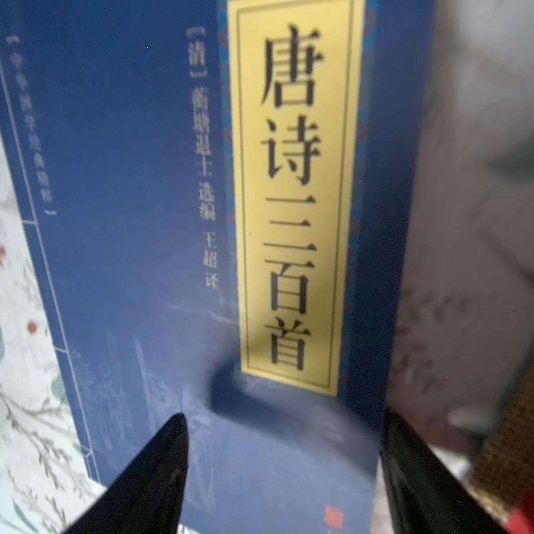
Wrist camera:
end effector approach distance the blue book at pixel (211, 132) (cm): 2.2
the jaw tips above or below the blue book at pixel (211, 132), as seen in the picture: below
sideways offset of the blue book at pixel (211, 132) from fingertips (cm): left: 2.2
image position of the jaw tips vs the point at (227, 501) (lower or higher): higher
